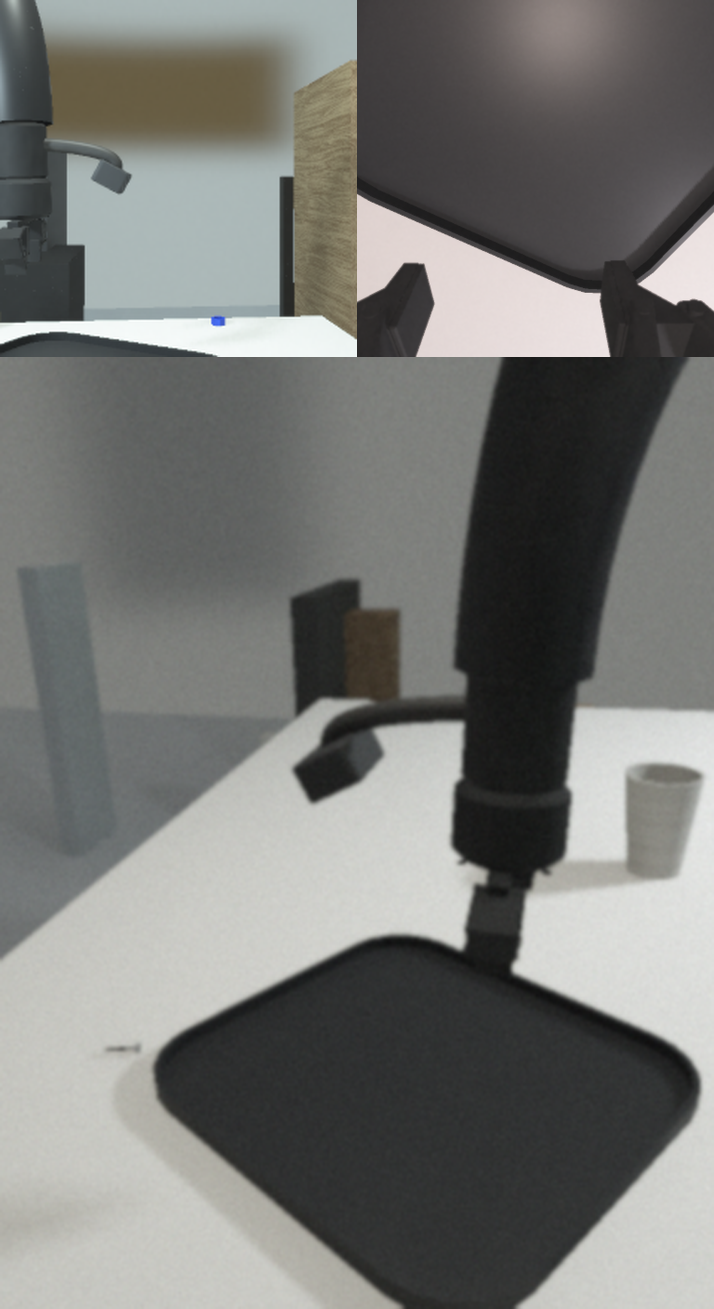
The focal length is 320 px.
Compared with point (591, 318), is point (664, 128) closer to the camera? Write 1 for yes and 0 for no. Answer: 1
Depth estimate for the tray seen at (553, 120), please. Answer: Judging by eye, the tray seen at (553, 120) is 205 mm from the camera.
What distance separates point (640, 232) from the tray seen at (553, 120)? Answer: The distance from point (640, 232) to the tray seen at (553, 120) is 112 mm.
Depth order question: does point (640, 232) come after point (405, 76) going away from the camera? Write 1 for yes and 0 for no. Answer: 1
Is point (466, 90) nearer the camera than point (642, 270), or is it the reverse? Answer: Of point (466, 90) and point (642, 270), the lower depth value goes to point (466, 90).
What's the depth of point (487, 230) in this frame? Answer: Seen from the camera, point (487, 230) lies at a depth of 249 mm.
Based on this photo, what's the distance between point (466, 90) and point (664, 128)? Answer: Going straight from point (466, 90) to point (664, 128) covers 128 mm.
